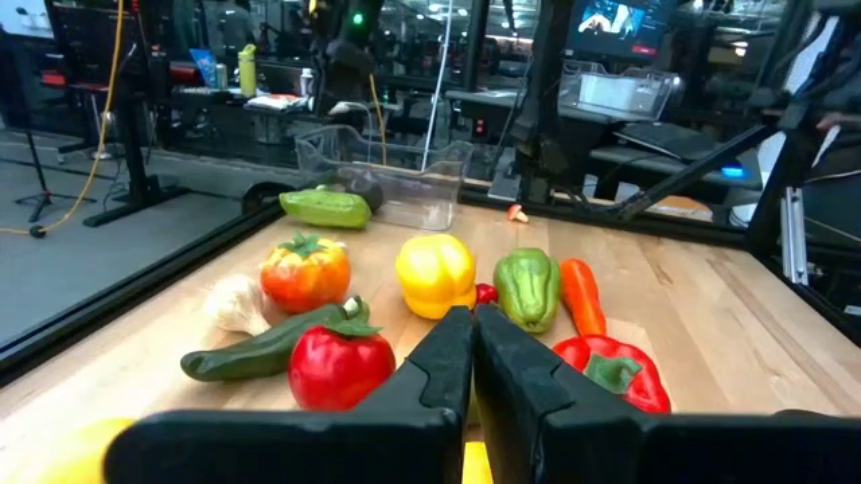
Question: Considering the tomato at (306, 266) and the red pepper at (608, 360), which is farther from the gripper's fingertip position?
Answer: The tomato

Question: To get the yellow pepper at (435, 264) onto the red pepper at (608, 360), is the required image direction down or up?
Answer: Down

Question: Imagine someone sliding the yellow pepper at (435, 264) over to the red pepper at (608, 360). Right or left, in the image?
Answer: Right

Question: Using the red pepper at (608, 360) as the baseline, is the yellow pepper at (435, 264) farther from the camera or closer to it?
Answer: Farther

